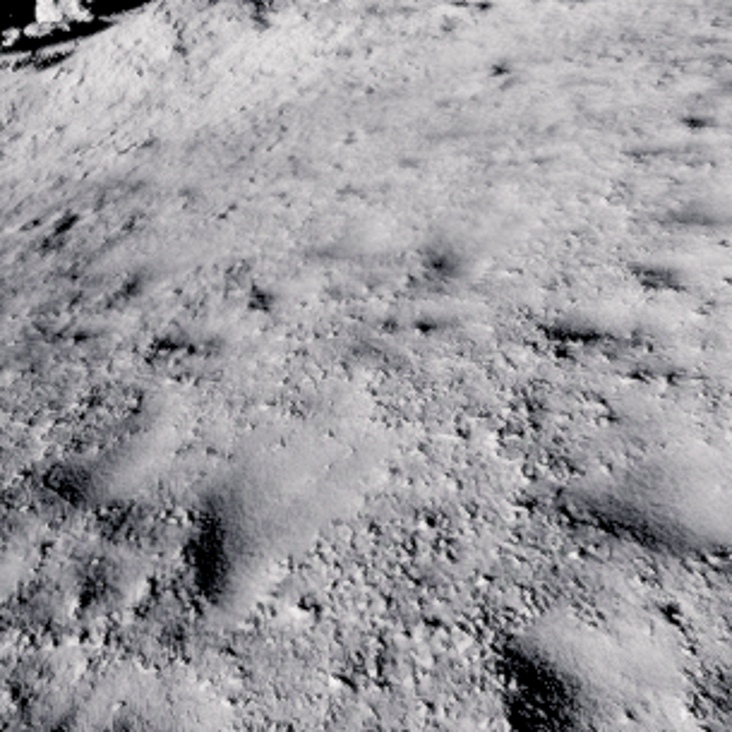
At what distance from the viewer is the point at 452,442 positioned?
17.0 ft

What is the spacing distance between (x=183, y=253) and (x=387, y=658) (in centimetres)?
791

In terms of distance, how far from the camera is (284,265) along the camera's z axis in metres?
9.24

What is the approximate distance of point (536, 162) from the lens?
9861 mm

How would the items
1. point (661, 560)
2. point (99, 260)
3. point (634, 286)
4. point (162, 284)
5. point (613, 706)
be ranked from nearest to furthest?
point (613, 706) → point (661, 560) → point (634, 286) → point (162, 284) → point (99, 260)

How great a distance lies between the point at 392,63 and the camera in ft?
61.6

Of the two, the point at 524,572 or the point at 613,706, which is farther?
the point at 524,572

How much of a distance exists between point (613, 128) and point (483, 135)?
215cm

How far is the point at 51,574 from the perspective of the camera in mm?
5245

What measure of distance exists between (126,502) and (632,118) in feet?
26.9

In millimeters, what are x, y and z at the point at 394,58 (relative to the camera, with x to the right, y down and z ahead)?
(828, -7420, 19220)

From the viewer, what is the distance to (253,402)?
6.52 meters

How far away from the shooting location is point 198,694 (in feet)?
13.0

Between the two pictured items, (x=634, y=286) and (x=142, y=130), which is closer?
(x=634, y=286)

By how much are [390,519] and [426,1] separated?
22.7 meters

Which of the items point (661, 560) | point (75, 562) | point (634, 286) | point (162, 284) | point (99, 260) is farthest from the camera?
point (99, 260)

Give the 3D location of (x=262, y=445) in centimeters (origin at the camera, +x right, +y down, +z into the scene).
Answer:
(-73, 60, 588)

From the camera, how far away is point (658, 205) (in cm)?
758

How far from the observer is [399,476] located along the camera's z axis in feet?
16.5

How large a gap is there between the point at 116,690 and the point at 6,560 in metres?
1.77

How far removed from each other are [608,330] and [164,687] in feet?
12.9

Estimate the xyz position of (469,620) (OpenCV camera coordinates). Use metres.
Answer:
(0.53, 1.29, 3.80)
